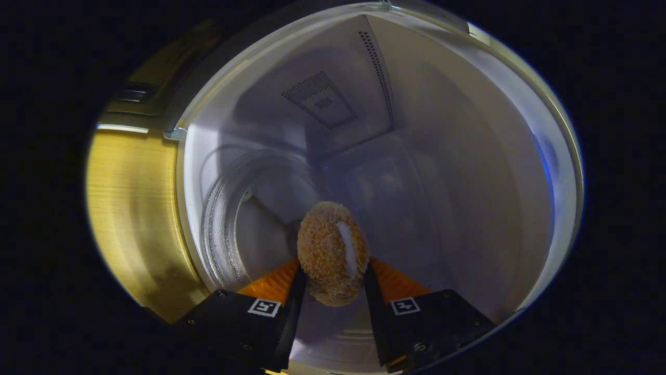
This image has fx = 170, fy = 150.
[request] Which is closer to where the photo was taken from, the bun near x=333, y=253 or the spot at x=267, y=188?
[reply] The bun near x=333, y=253.
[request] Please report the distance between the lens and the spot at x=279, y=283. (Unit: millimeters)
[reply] About 89 mm.
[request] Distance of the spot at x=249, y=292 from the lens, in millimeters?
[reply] About 71 mm.
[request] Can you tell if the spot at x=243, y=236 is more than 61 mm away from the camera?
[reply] Yes.
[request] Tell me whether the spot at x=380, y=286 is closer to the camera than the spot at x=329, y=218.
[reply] Yes.
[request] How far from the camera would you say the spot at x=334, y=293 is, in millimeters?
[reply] About 99 mm.
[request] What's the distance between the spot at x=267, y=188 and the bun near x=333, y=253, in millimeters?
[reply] About 101 mm.
